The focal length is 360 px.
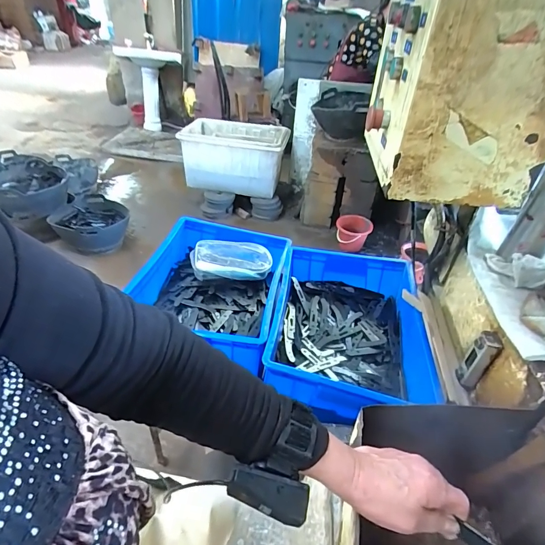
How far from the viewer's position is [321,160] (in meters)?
2.133

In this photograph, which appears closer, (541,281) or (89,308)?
(89,308)

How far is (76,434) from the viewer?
198 mm

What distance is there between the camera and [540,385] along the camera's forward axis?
464mm

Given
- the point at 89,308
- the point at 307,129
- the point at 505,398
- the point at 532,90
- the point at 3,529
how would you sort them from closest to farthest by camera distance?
the point at 3,529 < the point at 89,308 < the point at 532,90 < the point at 505,398 < the point at 307,129

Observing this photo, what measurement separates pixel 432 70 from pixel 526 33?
10.4 centimetres

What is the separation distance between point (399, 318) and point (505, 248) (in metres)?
0.276

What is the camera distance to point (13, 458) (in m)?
0.166

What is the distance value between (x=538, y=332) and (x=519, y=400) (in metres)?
0.097

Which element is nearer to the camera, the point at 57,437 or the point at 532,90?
the point at 57,437

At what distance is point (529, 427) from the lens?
0.455m

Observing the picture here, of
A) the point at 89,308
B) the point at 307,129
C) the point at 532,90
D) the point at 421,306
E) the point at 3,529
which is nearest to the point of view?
the point at 3,529

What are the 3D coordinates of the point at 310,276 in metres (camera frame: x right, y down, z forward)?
(0.099, 0.011, 0.927)

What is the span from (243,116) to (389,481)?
2781 millimetres

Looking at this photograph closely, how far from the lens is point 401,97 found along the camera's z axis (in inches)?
19.81

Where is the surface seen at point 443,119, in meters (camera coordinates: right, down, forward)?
(0.220, -0.198, 0.460)

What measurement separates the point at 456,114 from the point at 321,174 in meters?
1.796

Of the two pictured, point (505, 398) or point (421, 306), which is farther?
point (421, 306)

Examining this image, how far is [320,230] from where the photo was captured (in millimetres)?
2277

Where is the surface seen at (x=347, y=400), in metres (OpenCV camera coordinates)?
(0.122, 0.207, 0.577)

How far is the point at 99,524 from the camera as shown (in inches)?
7.03

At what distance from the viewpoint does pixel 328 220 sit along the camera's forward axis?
8.239 ft

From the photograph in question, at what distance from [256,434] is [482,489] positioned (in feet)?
1.289
